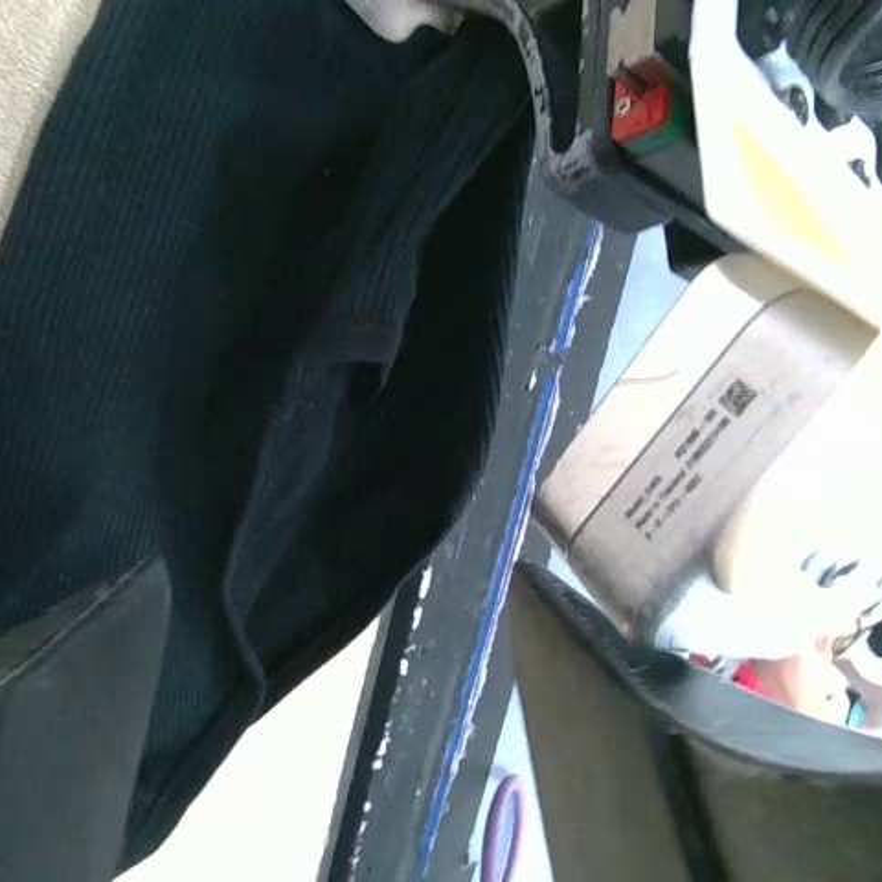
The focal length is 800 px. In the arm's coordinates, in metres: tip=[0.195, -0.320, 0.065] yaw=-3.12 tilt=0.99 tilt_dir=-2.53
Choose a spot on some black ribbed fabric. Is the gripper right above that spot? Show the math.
Black ribbed fabric: pixel (221, 399)
Spot straight below the gripper: (165, 503)
Error right in the image ≈ 0.016 m
Error up in the image ≈ 0.021 m
Image right, in the arm's axes = (cos(yaw), sin(yaw)) = (cos(-3.12), sin(-3.12)) = (-1.000, -0.022)
Image up, in the arm's axes = (-sin(yaw), cos(yaw)) = (0.022, -1.000)
Move = error right × image right + error up × image up = 0.016 × (-1.000, -0.022) + 0.021 × (0.022, -1.000) = (-0.016, -0.021) m
Target = tip + move = (0.195, -0.320) + (-0.016, -0.021) = (0.179, -0.341) m
Length of the move = √((-0.016)² + (-0.021)²) = 0.026 m
Lined up (within 0.02 m)? 0.026 ≥ 0.02, so no
